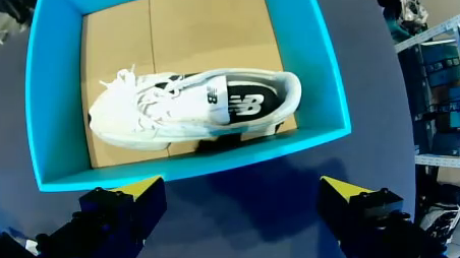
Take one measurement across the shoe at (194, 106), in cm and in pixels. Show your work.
Physical span ≈ 7.8 cm
Edge pixels: (194, 74), (194, 140)
Span in pixels = 140 − 74 = 66 px
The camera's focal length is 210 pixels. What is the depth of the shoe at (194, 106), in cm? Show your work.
Distance from the camera = focal length × physical span / span in pixels = 210 × 7.8 / 66 = 24.8 cm
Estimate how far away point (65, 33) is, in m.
0.249
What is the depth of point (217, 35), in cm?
34.5
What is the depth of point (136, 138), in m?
0.238
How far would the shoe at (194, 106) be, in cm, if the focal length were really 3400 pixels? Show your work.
Distance from the camera = focal length × physical span / span in pixels = 3400 × 7.8 / 66 = 401.8 cm
